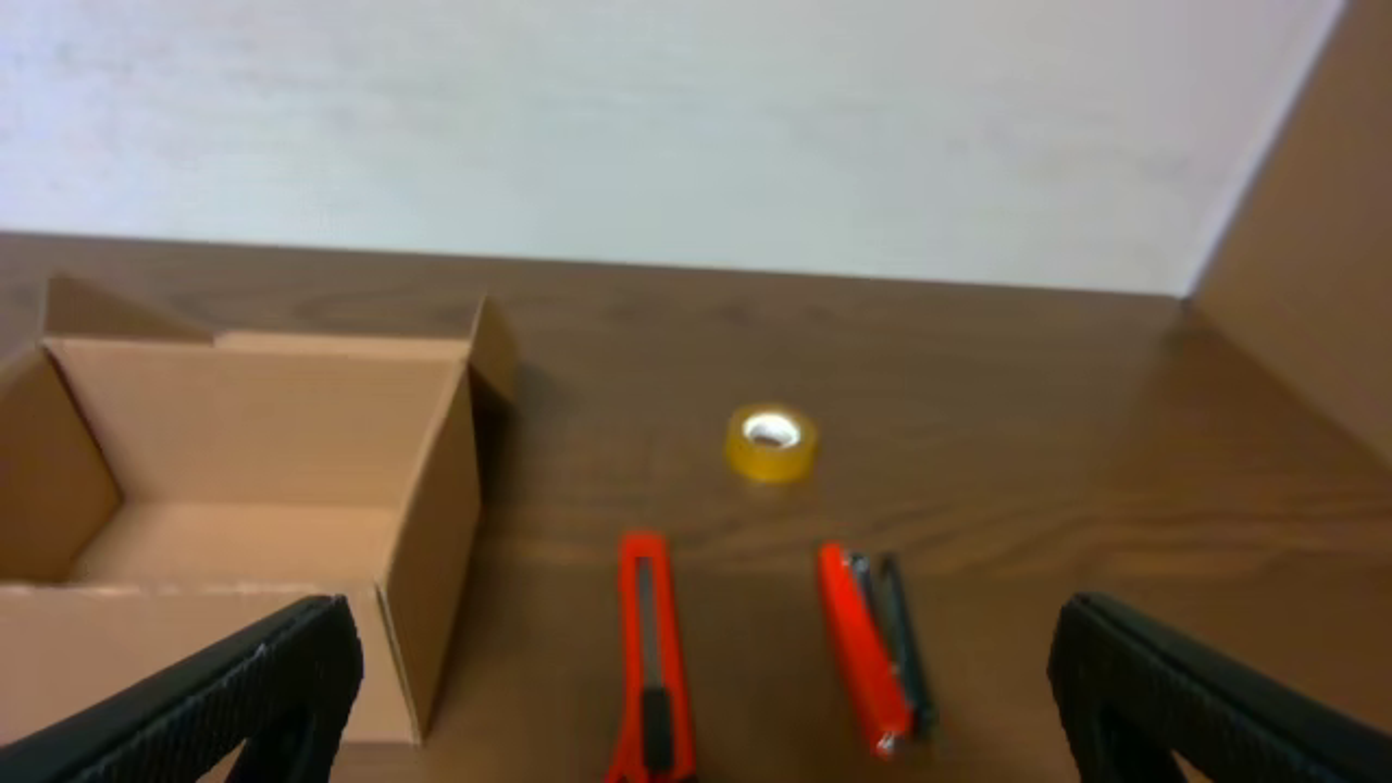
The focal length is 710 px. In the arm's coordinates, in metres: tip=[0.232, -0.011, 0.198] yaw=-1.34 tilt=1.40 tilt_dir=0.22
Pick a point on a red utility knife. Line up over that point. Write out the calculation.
Red utility knife: pixel (664, 749)
Spot straight below the gripper: below the image
Offset right in the image ≈ 0.002 m
Offset up in the image ≈ 0.092 m
Image right, in the arm's axes = (cos(yaw), sin(yaw)) = (cos(-1.34), sin(-1.34)) = (0.229, -0.973)
Image up, in the arm's axes = (-sin(yaw), cos(yaw)) = (0.973, 0.229)
Move = offset right * image right + offset up * image up = 0.002 * (0.229, -0.973) + 0.092 * (0.973, 0.229) = (0.090, 0.019) m
Goal = tip + move = (0.232, -0.011) + (0.090, 0.019) = (0.322, 0.008) m
Length of the move = sqrt(0.090^2 + 0.019^2) = 0.092 m
Already lined up (within 0.02 m)? 0.092 >= 0.02, so no
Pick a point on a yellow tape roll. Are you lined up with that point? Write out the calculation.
Yellow tape roll: pixel (771, 438)
Spot straight below the gripper: below the image
Offset right in the image ≈ 0.062 m
Offset up in the image ≈ 0.297 m
Image right, in the arm's axes = (cos(yaw), sin(yaw)) = (cos(-1.34), sin(-1.34)) = (0.229, -0.973)
Image up, in the arm's axes = (-sin(yaw), cos(yaw)) = (0.973, 0.229)
Move = offset right * image right + offset up * image up = 0.062 * (0.229, -0.973) + 0.297 * (0.973, 0.229) = (0.303, 0.008) m
Goal = tip + move = (0.232, -0.011) + (0.303, 0.008) = (0.535, -0.003) m
Length of the move = sqrt(0.303^2 + 0.008^2) = 0.303 m
Lined up (within 0.02 m)? 0.303 >= 0.02, so no
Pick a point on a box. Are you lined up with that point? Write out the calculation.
Box: pixel (240, 468)
Spot straight below the gripper: below the image
Offset right in the image ≈ -0.223 m
Offset up in the image ≈ 0.215 m
Image right, in the arm's axes = (cos(yaw), sin(yaw)) = (cos(-1.34), sin(-1.34)) = (0.229, -0.973)
Image up, in the arm's axes = (-sin(yaw), cos(yaw)) = (0.973, 0.229)
Move = offset right * image right + offset up * image up = -0.223 * (0.229, -0.973) + 0.215 * (0.973, 0.229) = (0.158, 0.266) m
Goal = tip + move = (0.232, -0.011) + (0.158, 0.266) = (0.390, 0.255) m
Length of the move = sqrt(0.158^2 + 0.266^2) = 0.309 m
Lined up (within 0.02 m)? 0.309 >= 0.02, so no
